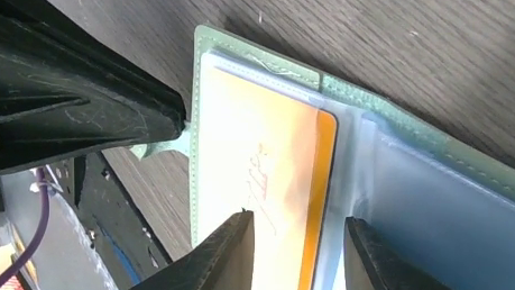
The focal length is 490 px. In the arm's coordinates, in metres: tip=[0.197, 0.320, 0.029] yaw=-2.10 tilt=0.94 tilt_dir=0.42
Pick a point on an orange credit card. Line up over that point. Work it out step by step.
Orange credit card: pixel (267, 134)
Where the gripper would land: (315, 215)
Gap right in the picture ≈ -0.020 m
Gap up in the picture ≈ 0.023 m
Picture right, in the arm's axes = (cos(yaw), sin(yaw)) = (cos(-2.10), sin(-2.10)) = (-0.505, -0.863)
Picture up, in the arm's axes = (-sin(yaw), cos(yaw)) = (0.863, -0.505)
Move = gap right × picture right + gap up × picture up = -0.020 × (-0.505, -0.863) + 0.023 × (0.863, -0.505) = (0.030, 0.006) m
Target = tip + move = (0.197, 0.320) + (0.030, 0.006) = (0.227, 0.326) m
Length of the move = √(0.030² + 0.006²) = 0.031 m
Lined up before moving (within 0.02 m)? 0.031 ≥ 0.02, so no
